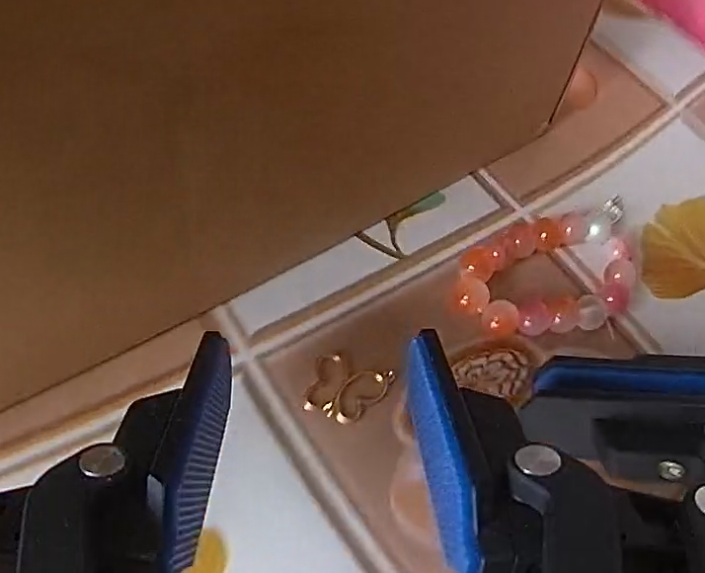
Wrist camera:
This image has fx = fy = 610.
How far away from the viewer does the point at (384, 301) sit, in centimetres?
16.3 centimetres.
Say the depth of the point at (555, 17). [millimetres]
149 millimetres.
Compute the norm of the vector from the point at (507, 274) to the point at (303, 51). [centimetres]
9.6 centimetres.
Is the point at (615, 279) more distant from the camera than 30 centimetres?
No.
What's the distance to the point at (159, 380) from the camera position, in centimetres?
14.2 centimetres.
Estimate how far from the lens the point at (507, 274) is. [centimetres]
17.2 centimetres.
